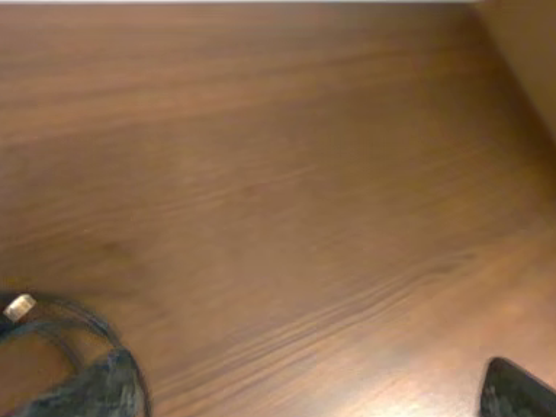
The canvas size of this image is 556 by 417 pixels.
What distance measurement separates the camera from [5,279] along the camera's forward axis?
0.37 metres

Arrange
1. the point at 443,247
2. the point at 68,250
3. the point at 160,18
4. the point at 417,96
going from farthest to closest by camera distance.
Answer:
the point at 417,96, the point at 443,247, the point at 160,18, the point at 68,250

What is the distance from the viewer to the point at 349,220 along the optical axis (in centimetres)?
54.5

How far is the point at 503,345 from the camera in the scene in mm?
578

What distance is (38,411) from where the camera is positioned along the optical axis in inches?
2.74

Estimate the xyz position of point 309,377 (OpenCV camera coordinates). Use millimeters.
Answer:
(31, 162, 449)

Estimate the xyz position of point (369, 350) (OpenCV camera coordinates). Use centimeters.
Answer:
(9.7, 15.0, 48.9)

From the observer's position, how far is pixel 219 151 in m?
0.50

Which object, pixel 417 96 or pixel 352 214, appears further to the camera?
pixel 417 96

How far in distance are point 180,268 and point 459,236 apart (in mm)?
381

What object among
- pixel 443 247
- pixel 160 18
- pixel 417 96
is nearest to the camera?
pixel 160 18

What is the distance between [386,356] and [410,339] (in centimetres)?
4.1

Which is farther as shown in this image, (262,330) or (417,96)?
(417,96)

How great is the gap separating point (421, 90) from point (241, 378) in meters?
0.50

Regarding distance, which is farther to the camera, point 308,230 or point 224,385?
point 308,230

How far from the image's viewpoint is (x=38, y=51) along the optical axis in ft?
1.50

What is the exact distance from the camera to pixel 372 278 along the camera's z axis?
52.7 centimetres

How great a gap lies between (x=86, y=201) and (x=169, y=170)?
82 millimetres

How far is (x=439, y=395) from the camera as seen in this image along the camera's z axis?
506 mm

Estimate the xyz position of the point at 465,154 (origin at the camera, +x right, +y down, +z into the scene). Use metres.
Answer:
(0.284, -0.081, 0.694)

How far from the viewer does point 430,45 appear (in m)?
0.77

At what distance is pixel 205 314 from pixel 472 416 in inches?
12.98

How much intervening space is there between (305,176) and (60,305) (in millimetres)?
281
